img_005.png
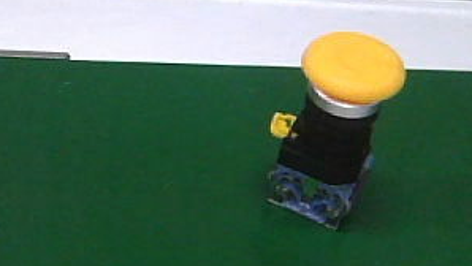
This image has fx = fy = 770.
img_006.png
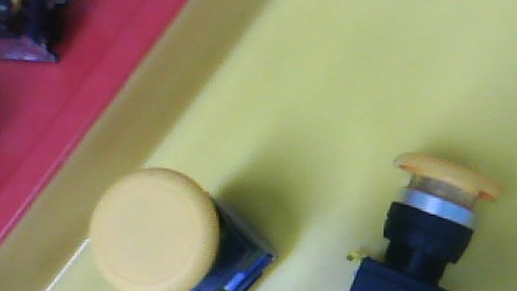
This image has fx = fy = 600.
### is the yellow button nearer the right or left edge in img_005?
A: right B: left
A: right

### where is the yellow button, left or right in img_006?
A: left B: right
A: left

